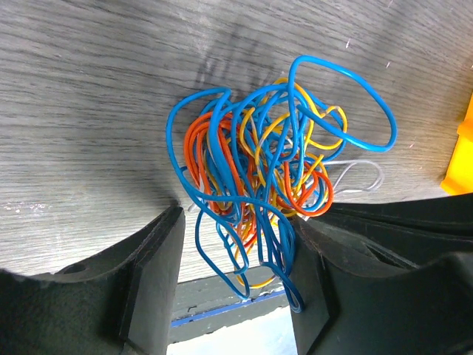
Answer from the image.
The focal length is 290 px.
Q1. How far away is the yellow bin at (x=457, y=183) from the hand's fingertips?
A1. 247 millimeters

